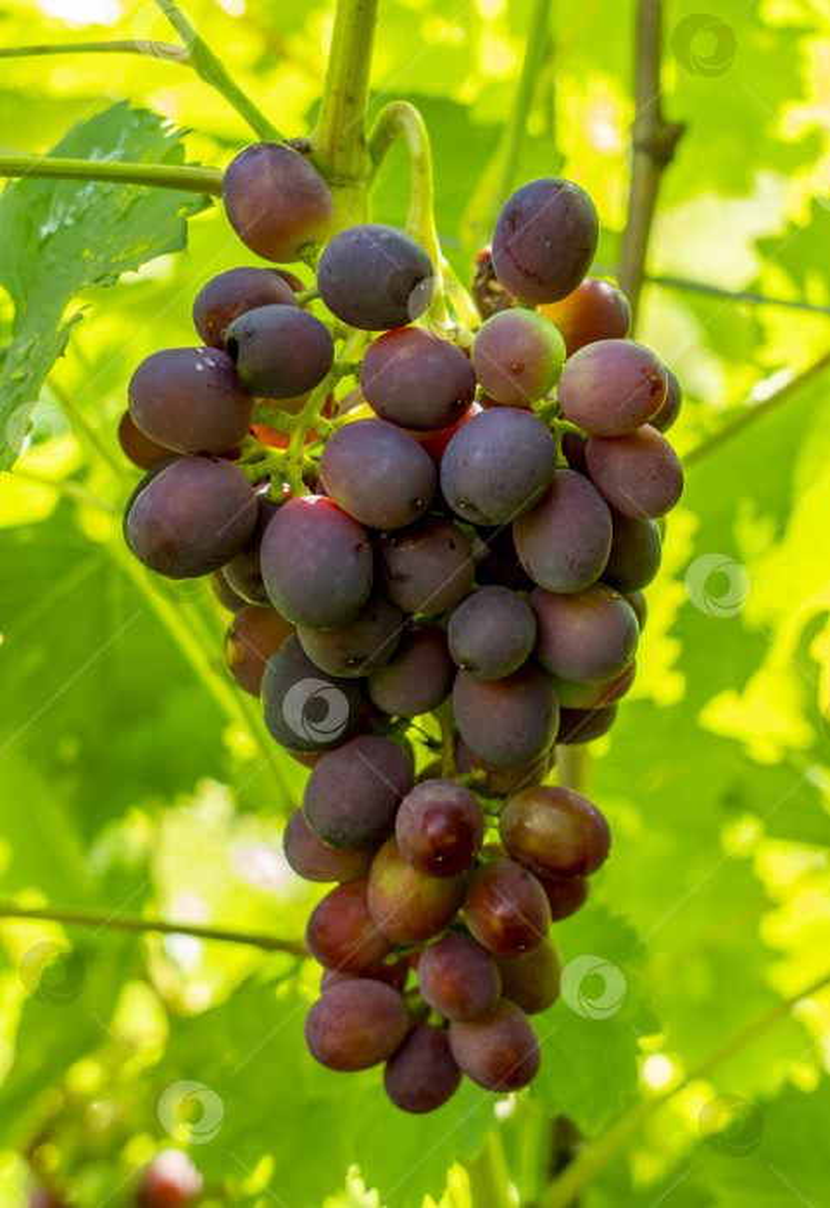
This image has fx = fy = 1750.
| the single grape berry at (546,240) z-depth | 31.8 cm |
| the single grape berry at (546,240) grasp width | 1.9 cm |
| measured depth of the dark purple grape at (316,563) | 30.8 cm |
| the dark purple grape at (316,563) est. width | 1.9 cm |
